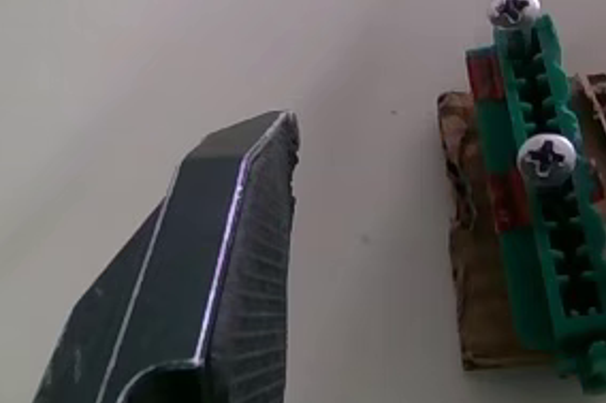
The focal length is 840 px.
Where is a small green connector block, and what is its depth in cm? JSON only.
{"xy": [568, 308], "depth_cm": 9.0}
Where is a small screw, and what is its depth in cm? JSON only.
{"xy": [545, 154], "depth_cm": 9.5}
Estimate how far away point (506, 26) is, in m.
0.105
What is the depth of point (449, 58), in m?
0.123
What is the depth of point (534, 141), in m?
0.096
